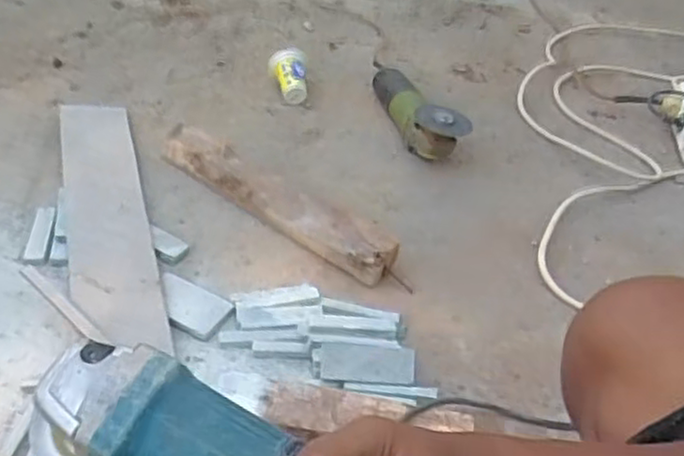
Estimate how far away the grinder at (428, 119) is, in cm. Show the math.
Edge pixels: (375, 66), (471, 132)
Actual size ≈ 19.1 cm
Apparent size = √((471 - 375)² + (132 - 66)²) = 116 px
Focal length ≈ 690 px
Depth = focal length × actual size / apparent size = 690 × 19.1 / 116 = 113.6 cm
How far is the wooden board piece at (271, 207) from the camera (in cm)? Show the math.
Edge pixels: (169, 135), (393, 270)
Actual size ≈ 36.1 cm
Apparent size = √((393 - 169)² + (270 - 135)²) = 262 px
Depth = focal length × actual size / apparent size = 690 × 36.1 / 262 = 95.1 cm
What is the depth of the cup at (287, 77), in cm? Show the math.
Edge pixels: (284, 48), (293, 105)
Actual size ≈ 10.2 cm
Apparent size = √((293 - 284)² + (105 - 48)²) = 58 px
Depth = focal length × actual size / apparent size = 690 × 10.2 / 58 = 121.3 cm
